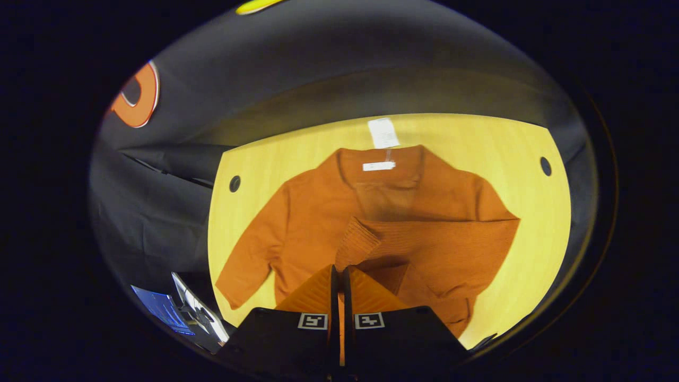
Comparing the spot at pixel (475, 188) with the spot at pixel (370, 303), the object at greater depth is the spot at pixel (475, 188).
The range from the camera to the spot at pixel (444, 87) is 20.3 centimeters.
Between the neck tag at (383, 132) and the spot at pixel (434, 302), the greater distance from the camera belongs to the neck tag at (383, 132).
